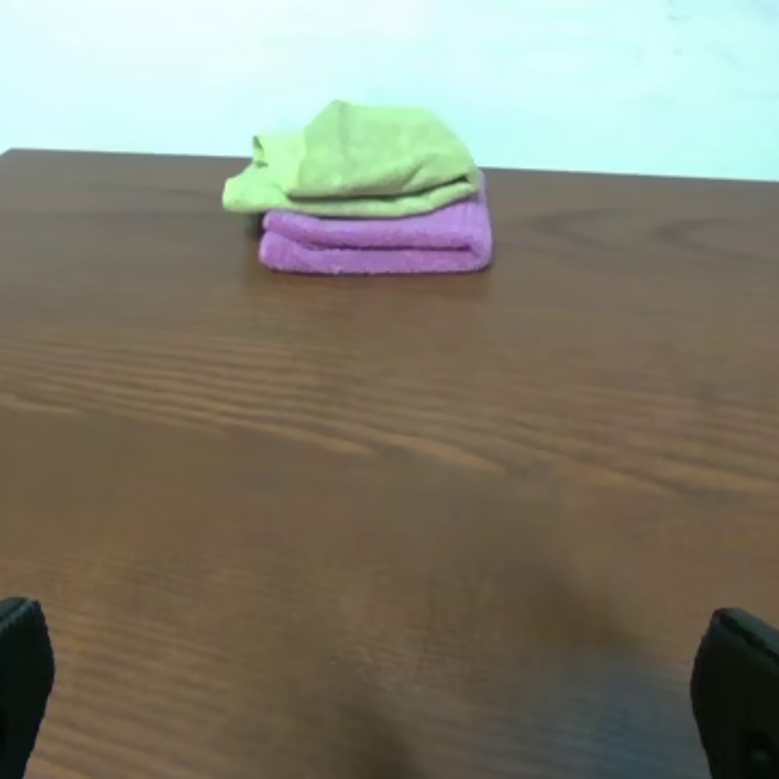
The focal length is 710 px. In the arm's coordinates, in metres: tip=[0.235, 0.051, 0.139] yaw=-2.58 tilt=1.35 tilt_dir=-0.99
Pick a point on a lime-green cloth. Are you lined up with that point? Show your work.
Lime-green cloth: pixel (377, 161)
Spot straight below the gripper: below the picture
Gap right in the picture ≈ 0.000 m
Gap up in the picture ≈ 0.415 m
Picture right, in the arm's axes = (cos(yaw), sin(yaw)) = (cos(-2.58), sin(-2.58)) = (-0.846, -0.533)
Picture up, in the arm's axes = (-sin(yaw), cos(yaw)) = (0.533, -0.846)
Move = gap right × picture right + gap up × picture up = 0.000 × (-0.846, -0.533) + 0.415 × (0.533, -0.846) = (0.221, -0.351) m
New position = tip + move = (0.235, 0.051) + (0.221, -0.351) = (0.456, -0.300) m
Length of the move = √(0.221² + (-0.351)²) = 0.415 m
Lined up (within 0.02 m)? 0.415 ≥ 0.02, so no
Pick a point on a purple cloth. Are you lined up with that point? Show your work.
Purple cloth: pixel (436, 241)
Spot straight below the gripper: below the picture
Gap right in the picture ≈ 0.036 m
Gap up in the picture ≈ 0.366 m
Picture right, in the arm's axes = (cos(yaw), sin(yaw)) = (cos(-2.58), sin(-2.58)) = (-0.846, -0.533)
Picture up, in the arm's axes = (-sin(yaw), cos(yaw)) = (0.533, -0.846)
Move = gap right × picture right + gap up × picture up = 0.036 × (-0.846, -0.533) + 0.366 × (0.533, -0.846) = (0.165, -0.329) m
New position = tip + move = (0.235, 0.051) + (0.165, -0.329) = (0.400, -0.278) m
Length of the move = √(0.165² + (-0.329)²) = 0.368 m
Lined up (within 0.02 m)? 0.368 ≥ 0.02, so no
